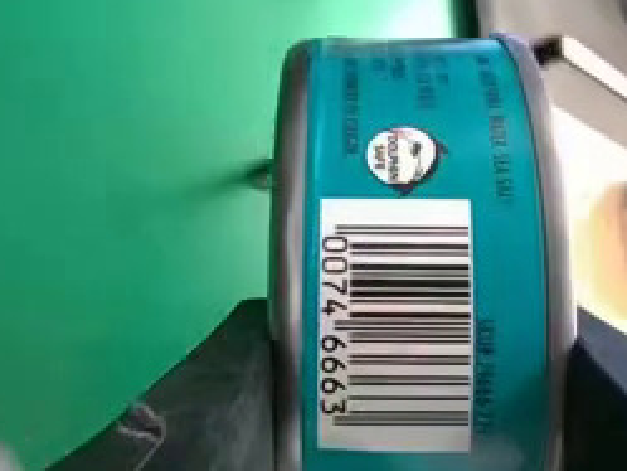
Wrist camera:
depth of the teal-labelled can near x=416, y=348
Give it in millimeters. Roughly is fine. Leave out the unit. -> 89
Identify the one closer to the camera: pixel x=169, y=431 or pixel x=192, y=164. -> pixel x=169, y=431
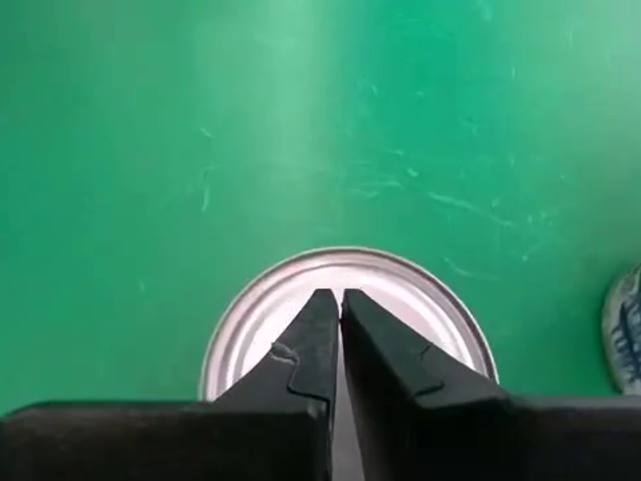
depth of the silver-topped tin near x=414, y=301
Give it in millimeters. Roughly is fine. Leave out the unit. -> 131
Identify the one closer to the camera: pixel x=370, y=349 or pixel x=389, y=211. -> pixel x=370, y=349
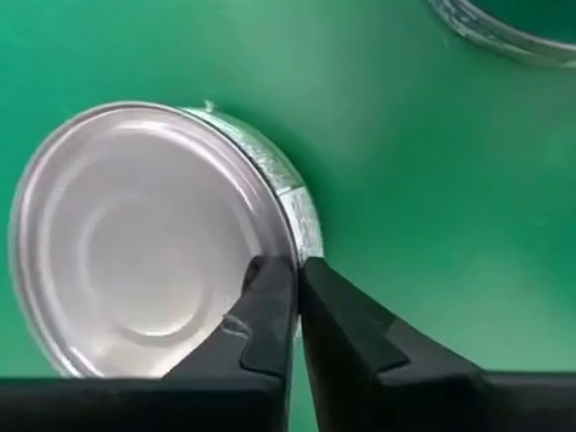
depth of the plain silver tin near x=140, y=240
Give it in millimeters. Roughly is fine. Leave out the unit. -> 123
